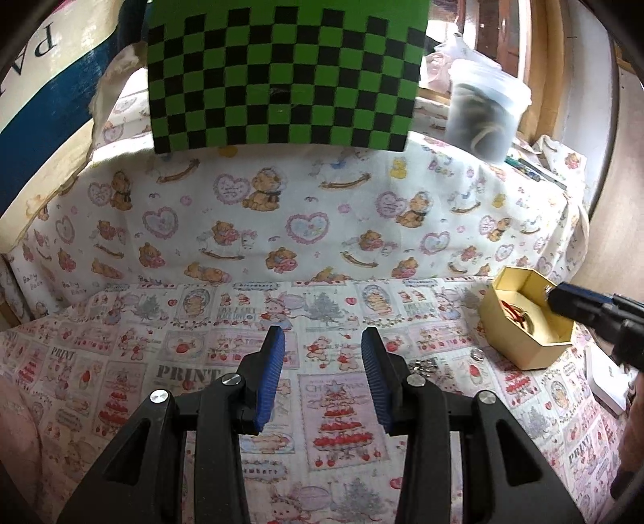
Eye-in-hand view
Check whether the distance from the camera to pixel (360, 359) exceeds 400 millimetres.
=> No
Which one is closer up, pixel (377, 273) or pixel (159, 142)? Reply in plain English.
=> Pixel (159, 142) is closest.
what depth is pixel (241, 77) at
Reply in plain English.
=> Maybe 104 millimetres.
